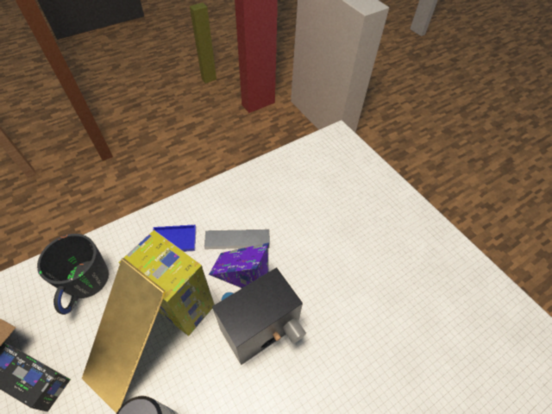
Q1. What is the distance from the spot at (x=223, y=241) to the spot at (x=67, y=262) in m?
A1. 0.262

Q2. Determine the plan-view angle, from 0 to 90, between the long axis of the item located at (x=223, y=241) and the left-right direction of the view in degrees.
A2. 2

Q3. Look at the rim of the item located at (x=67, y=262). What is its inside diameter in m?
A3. 0.078

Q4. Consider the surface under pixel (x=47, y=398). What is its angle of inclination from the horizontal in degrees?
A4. 90

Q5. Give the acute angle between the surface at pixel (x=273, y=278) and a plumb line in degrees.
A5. 90

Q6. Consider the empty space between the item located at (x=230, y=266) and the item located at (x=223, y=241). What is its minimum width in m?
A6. 0.007

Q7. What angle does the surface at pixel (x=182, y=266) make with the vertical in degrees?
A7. 90

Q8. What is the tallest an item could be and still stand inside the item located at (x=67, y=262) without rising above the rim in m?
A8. 0.075

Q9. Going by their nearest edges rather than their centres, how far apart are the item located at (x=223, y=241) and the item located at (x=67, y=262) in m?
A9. 0.164

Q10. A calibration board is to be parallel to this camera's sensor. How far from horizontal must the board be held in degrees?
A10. 35

